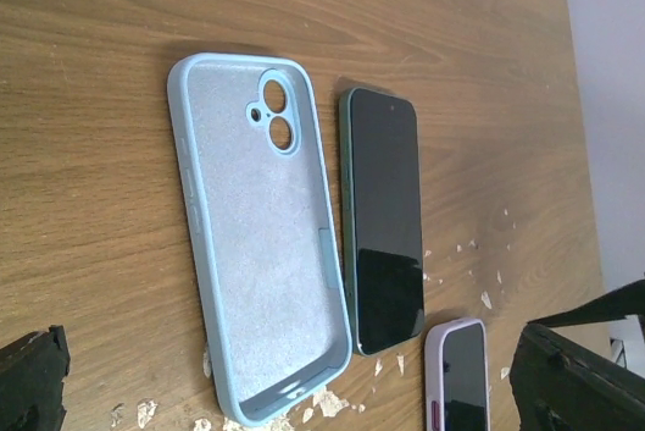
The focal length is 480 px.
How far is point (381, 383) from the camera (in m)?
0.27
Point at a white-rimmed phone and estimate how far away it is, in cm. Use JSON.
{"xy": [457, 365], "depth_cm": 31.6}
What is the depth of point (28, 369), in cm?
8.3
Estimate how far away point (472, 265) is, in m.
0.37
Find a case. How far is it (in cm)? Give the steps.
Position in the image: (256, 197)
Edge pixels: (234, 56), (290, 405)
Size in pixels = √((290 − 234)² + (405 − 56)²) = 353 px
Actual size ≈ 15.0 cm
Distance = focal length × actual size / size in pixels = 480 × 15.0 / 353 = 20.4 cm
